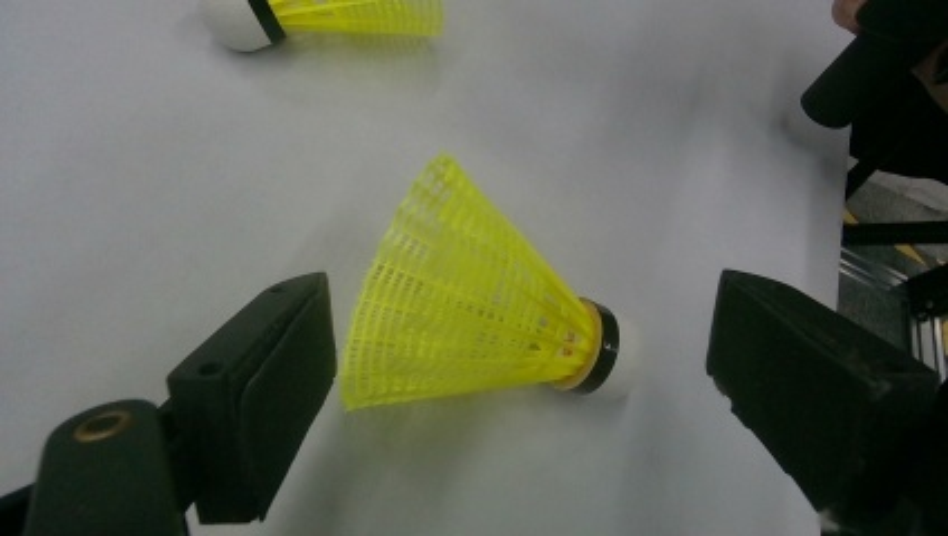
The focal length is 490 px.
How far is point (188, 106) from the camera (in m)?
0.167
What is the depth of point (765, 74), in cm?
25.4
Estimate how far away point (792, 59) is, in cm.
26.8
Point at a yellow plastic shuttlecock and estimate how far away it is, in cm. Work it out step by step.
Location: (472, 322)
Edge pixels: (467, 180), (482, 389)
Span in pixels = √((482 - 467)² + (389 - 180)²) = 210 px
Actual span ≈ 5.2 cm
Depth = focal length · actual span / span in pixels = 490 · 5.2 / 210 = 12.1 cm
